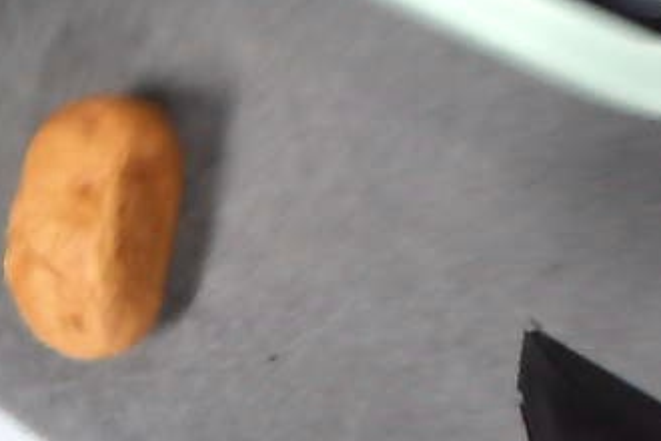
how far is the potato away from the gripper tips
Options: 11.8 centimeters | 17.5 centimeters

17.5 centimeters

